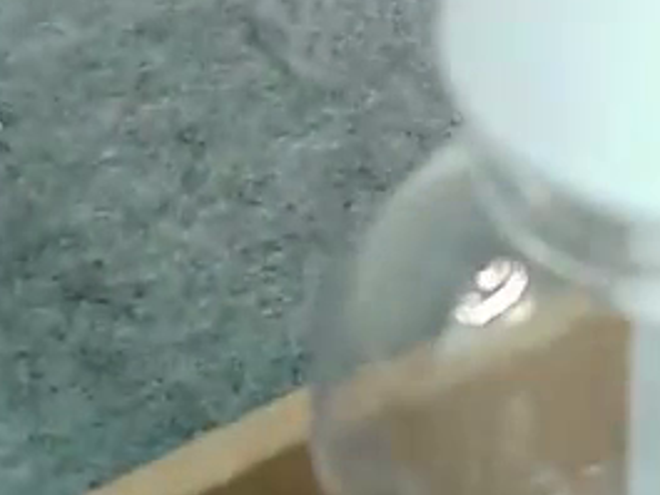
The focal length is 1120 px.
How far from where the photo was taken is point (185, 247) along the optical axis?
0.615 ft

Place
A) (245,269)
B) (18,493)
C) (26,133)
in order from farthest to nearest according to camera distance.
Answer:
(26,133) → (245,269) → (18,493)

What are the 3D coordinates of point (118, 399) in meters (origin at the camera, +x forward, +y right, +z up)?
(0.170, -0.030, -0.022)

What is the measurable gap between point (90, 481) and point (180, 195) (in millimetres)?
54

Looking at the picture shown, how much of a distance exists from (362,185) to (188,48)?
0.048m

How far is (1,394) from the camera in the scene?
0.171 metres

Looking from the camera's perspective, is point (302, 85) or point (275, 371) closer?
point (275, 371)

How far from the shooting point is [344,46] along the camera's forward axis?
21.8 centimetres

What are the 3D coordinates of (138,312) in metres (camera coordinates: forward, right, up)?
(0.180, -0.029, -0.010)

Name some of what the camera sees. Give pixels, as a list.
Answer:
- clear bottle [646, 426]

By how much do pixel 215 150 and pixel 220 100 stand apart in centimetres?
1.2

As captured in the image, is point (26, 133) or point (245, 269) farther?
point (26, 133)

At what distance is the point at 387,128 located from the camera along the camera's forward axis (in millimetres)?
203

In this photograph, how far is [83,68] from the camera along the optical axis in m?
0.216

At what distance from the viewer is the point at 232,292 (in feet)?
0.595

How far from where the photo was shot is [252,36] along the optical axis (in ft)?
0.723

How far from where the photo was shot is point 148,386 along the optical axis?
0.171 metres

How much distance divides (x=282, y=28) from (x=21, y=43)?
4.7 cm
